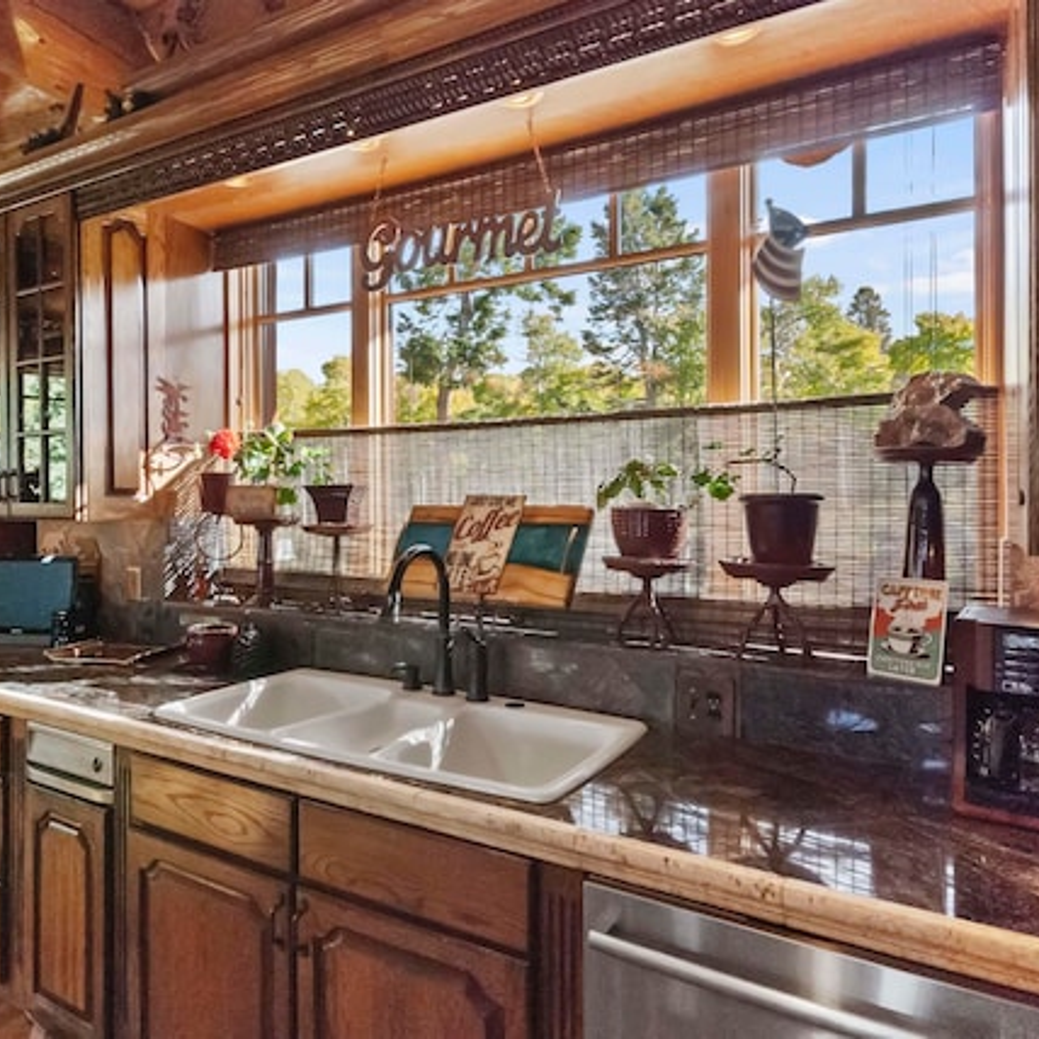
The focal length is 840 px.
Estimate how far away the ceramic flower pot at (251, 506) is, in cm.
238.3
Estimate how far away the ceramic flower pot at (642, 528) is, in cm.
177.8
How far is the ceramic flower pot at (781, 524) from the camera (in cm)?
158.6
